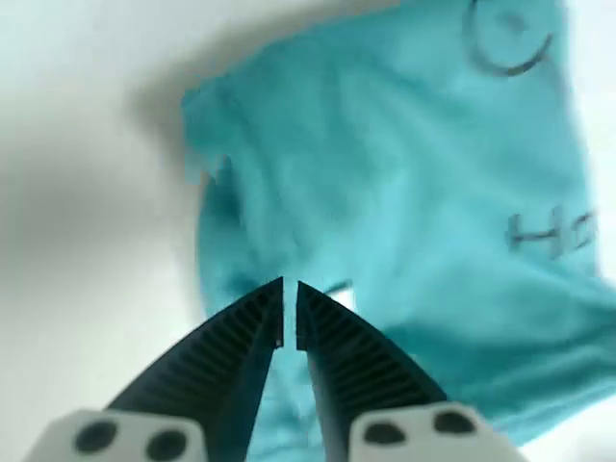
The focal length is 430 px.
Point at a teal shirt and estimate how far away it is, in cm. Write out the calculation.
Position in the image: (405, 192)
Edge pixels: (199, 268), (591, 200)
Size in the image = sqrt((591 - 199)^2 + (268 - 200)^2) = 398 px
Actual size: about 15.7 cm
Distance from the camera = focal length * actual size / size in the image = 430 * 15.7 / 398 = 17.0 cm
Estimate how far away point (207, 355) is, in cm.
9.7
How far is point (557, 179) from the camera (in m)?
0.172
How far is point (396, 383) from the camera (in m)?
0.090
